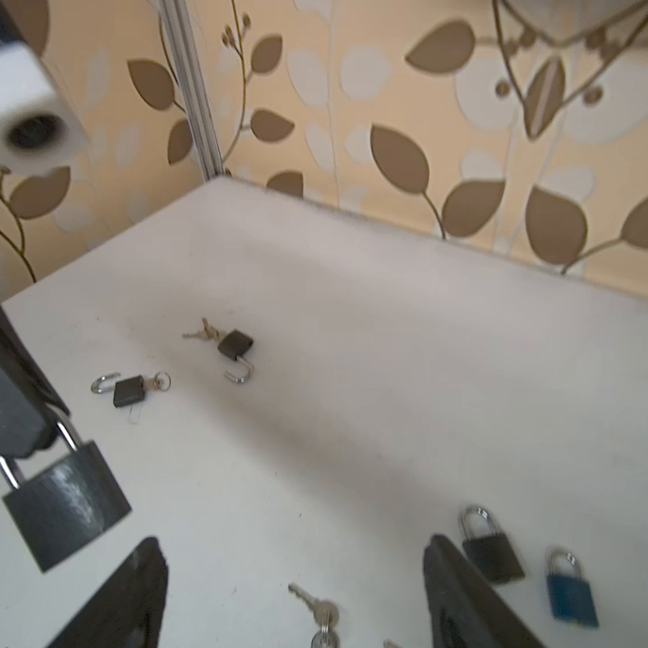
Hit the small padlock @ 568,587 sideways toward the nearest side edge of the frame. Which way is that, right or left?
Right.
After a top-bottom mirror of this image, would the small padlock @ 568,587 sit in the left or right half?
Right.
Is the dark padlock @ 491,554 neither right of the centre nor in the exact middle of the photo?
No.
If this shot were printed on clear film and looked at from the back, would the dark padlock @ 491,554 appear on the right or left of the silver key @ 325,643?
Left.
